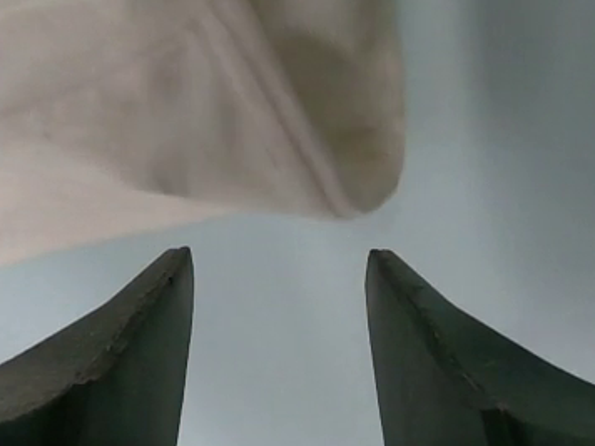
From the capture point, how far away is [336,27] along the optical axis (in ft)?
0.53

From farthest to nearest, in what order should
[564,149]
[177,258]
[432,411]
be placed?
[564,149] > [177,258] > [432,411]

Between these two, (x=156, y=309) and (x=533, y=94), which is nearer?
(x=156, y=309)

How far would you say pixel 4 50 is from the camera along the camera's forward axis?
0.17m

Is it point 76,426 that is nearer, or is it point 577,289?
point 76,426

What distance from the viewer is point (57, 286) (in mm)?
213

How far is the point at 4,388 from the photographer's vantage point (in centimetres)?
7.0

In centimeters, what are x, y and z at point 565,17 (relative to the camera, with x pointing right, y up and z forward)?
(6.5, 5.0, 16.2)

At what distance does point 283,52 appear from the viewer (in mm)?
166

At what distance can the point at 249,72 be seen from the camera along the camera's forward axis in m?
0.17

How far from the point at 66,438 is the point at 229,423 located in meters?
0.19

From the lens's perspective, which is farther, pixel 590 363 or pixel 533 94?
pixel 590 363

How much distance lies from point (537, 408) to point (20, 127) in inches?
6.19

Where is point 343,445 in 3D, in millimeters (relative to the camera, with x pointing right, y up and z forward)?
(18, -89, 257)

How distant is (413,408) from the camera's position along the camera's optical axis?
0.10 metres

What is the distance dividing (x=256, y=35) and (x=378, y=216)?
0.07 metres

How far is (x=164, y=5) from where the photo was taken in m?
0.16

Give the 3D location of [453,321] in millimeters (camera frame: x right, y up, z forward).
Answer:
(24, -16, 103)

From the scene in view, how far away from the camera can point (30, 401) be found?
0.07 metres

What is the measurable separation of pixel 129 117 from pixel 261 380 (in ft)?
0.36

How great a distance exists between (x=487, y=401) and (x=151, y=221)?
5.65 inches

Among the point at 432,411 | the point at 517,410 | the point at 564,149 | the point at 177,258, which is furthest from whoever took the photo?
the point at 564,149

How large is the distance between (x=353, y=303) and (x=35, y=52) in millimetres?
121
